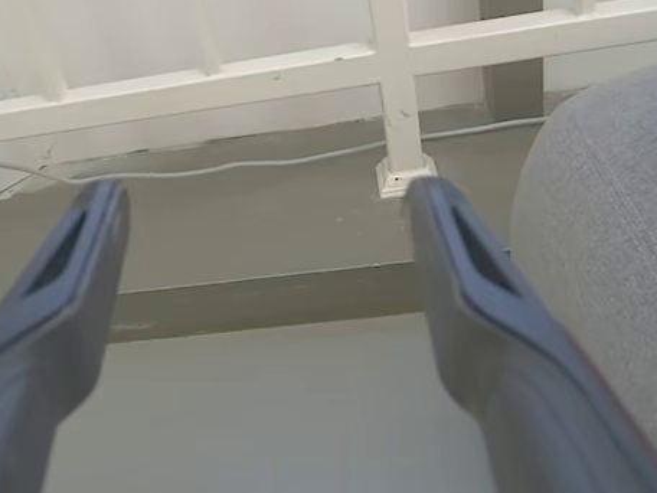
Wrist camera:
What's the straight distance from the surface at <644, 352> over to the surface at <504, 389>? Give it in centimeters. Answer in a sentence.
The surface at <504, 389> lies at a distance from the surface at <644, 352> of about 30.3 cm.
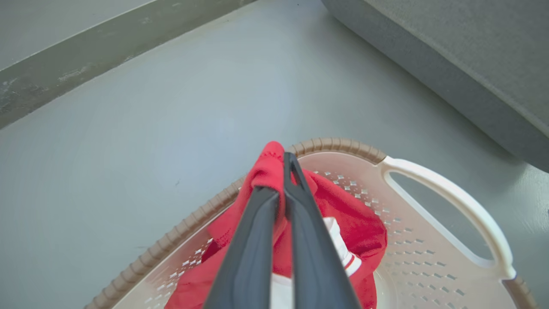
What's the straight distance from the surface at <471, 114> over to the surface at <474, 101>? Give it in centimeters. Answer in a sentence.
The surface at <474, 101> lies at a distance from the surface at <471, 114> of about 2.9 cm.
